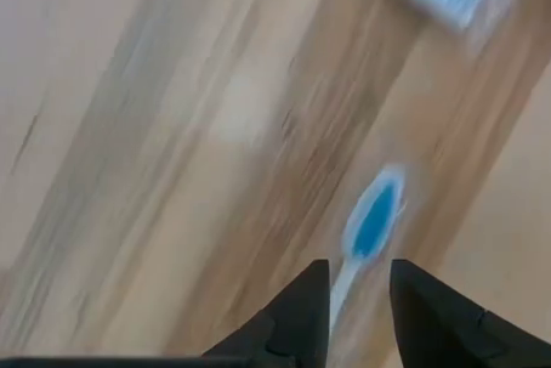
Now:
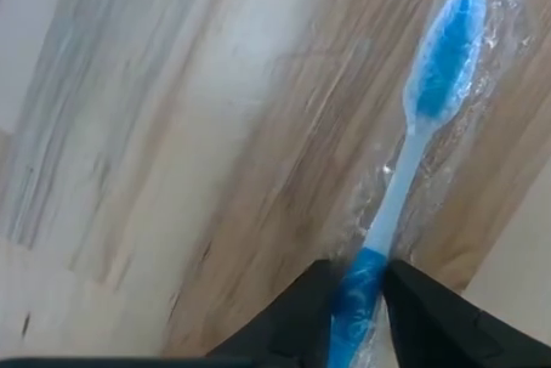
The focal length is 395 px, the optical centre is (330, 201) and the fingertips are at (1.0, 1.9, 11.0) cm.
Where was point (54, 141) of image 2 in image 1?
[43, 278]
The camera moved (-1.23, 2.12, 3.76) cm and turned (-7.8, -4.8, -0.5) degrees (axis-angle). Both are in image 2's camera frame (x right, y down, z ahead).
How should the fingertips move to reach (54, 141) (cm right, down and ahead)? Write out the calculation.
Same point in image 1: (43, 278)
Lens distortion: small
Without the rotation = (43, 278) rotated by (7.8, 4.8, 0.5) degrees = (94, 218)
Parallax in y = 218 - 141 = 77 px
Pixels from centre = 218 - 201 = 17 px
Depth = (focal length * move down - pixels from centre * move ahead) / parallax = (395 * 2.12 - 17 * 3.76) / 77 = (837.4 - 63.92) / 77 = 773.48 / 77 = 10.0 cm
Right of the camera = (x - centre x) * depth / focal length = (54 - 330) * 10.0 / 395 = -7.0 cm
Down from the camera = (y - centre y) * depth / focal length = (141 - 201) * 10.0 / 395 = -1.5 cm
From the fingertips = (right, down, depth) - fingertips = (-7.0, -1.5, 10.0) - (1.0, 1.9, 11.0) = (-8.0, -3.4, -1.0) cm
Is that point where the fingertips would close? no
